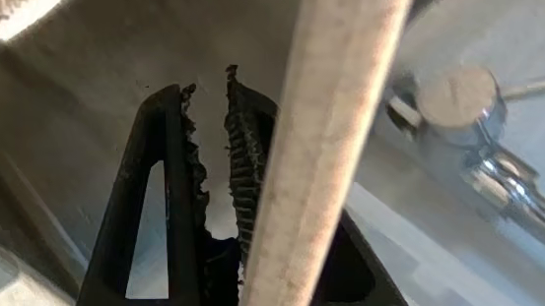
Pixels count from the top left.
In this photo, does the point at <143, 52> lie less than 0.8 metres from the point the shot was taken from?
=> yes
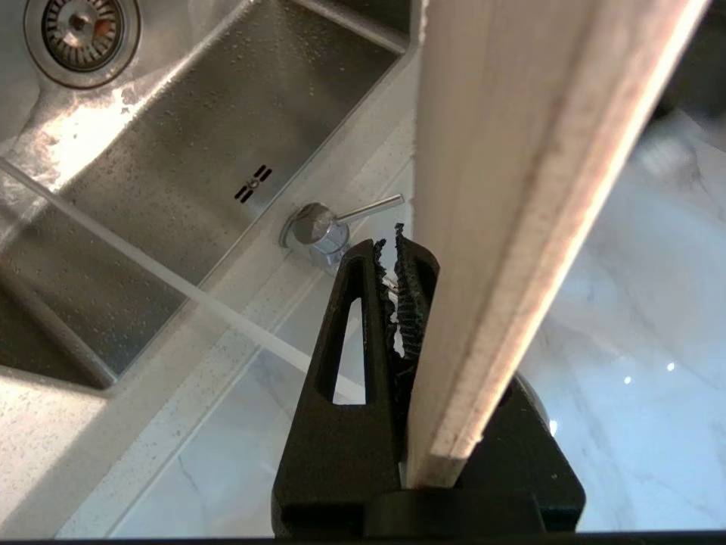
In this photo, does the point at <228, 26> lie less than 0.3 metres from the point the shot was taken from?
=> no
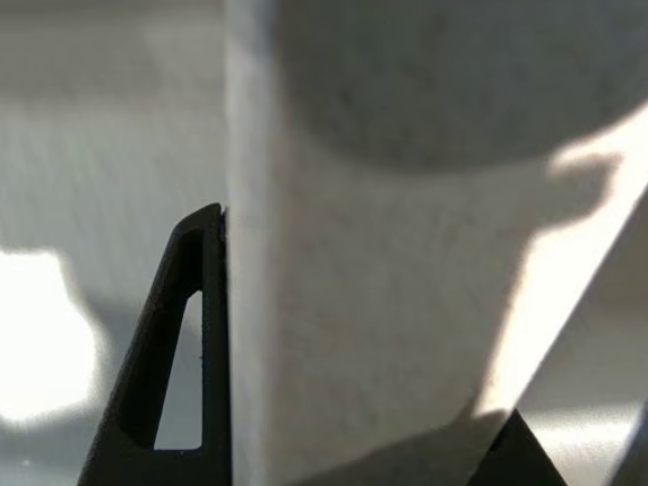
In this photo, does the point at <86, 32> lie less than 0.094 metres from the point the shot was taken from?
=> no
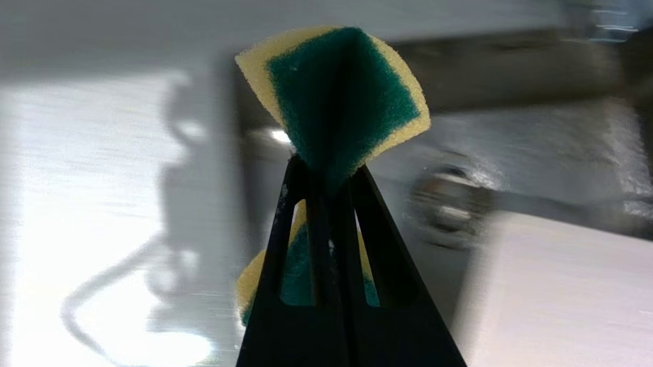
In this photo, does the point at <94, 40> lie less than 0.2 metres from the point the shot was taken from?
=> no
